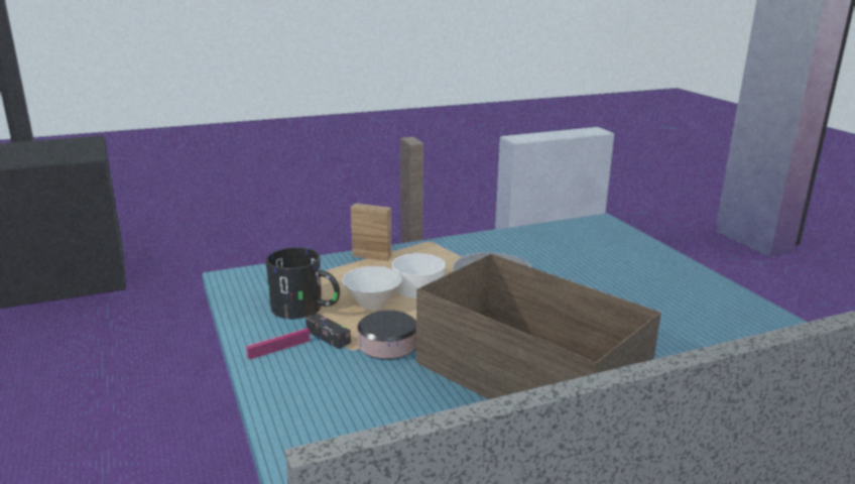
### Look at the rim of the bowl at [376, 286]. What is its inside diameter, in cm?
8.9

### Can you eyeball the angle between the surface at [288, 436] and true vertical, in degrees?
90

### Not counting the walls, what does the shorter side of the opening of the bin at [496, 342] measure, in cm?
15.3

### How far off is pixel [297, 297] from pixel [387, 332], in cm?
16.8

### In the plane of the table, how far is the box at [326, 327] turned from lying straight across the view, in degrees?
43

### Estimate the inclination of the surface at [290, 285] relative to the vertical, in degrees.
1

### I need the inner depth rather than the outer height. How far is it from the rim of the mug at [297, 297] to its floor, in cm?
8.1

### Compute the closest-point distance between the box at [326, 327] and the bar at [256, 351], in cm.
1.0

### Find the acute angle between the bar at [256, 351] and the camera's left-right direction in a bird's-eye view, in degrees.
34

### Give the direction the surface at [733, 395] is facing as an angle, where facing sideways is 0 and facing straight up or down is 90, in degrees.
0

